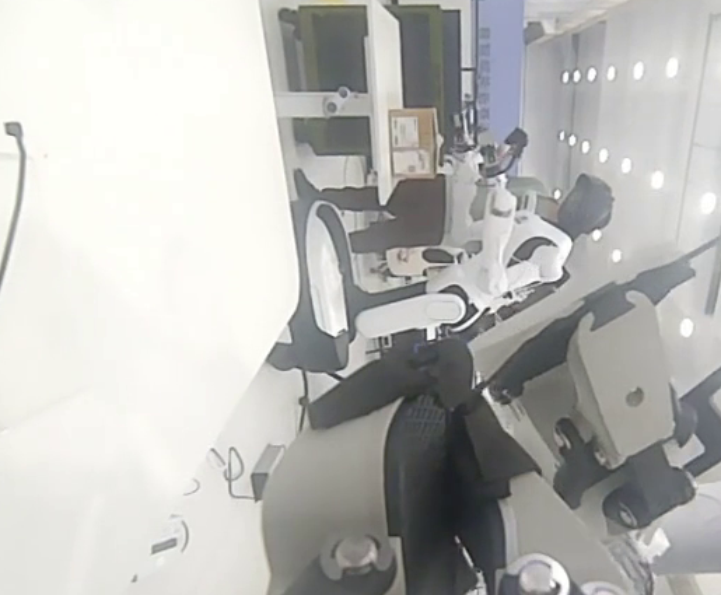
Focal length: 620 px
depth reading for the spot at pixel [405, 409]: 12.7 centimetres
camera depth of the spot at pixel [31, 21]: 36.5 centimetres
spatial distance the spot at pixel [504, 472] to the spot at pixel [550, 128]: 697.1 centimetres
the spot at pixel [504, 472] range from camera: 11.4 centimetres
